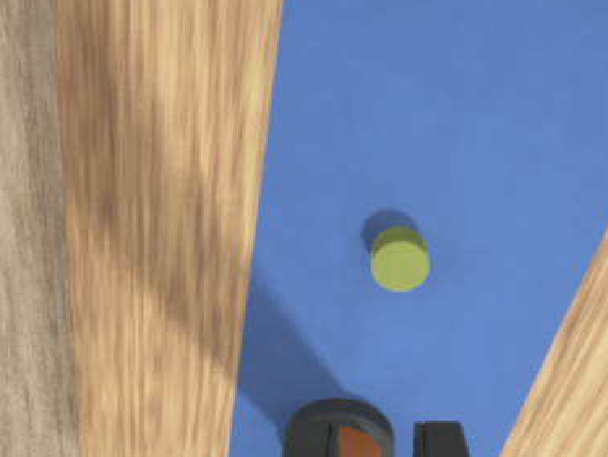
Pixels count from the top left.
Which of these is closer to the viewer: the point at [17, 251] or the cylinder at [399, 260]? Reply in plain English. I'd say the cylinder at [399, 260].
Which of these is closer to the viewer: the point at [148, 213] or the point at [281, 427]? Reply in plain English. I'd say the point at [148, 213].
Which of these is closer to the viewer: the point at [78, 164] or the point at [38, 289]? Reply in plain English. I'd say the point at [78, 164].
Depth of the point at [389, 363] from the viewer, in inches? Reply in plain English. Roughly 17.4 inches from the viewpoint.
